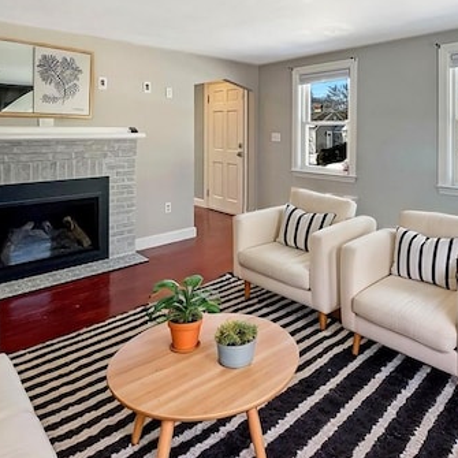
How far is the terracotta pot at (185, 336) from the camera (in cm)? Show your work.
Endpoints: (167, 325), (202, 325)
Actual span ≈ 15.3 cm
Apparent span = 202 − 167 = 35 px
Focal length ≈ 400 px
Distance = focal length × actual span / apparent span = 400 × 15.3 / 35 = 174.9 cm
